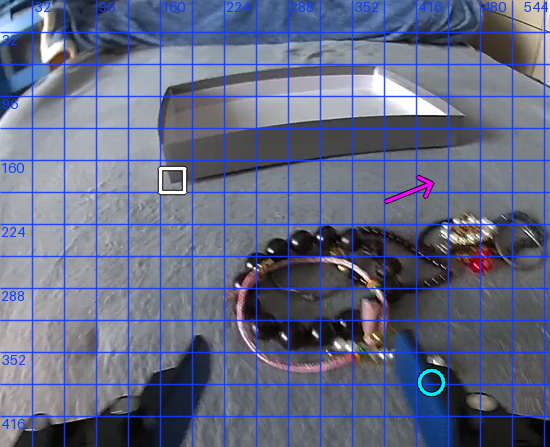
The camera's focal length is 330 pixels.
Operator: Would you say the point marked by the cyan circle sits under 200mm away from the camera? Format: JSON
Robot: {"answer": true}
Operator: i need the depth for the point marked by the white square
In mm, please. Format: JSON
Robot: {"answer_mm": 255}
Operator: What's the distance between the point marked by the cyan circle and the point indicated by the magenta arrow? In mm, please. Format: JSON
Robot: {"answer_mm": 216}
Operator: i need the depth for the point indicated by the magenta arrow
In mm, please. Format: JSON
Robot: {"answer_mm": 255}
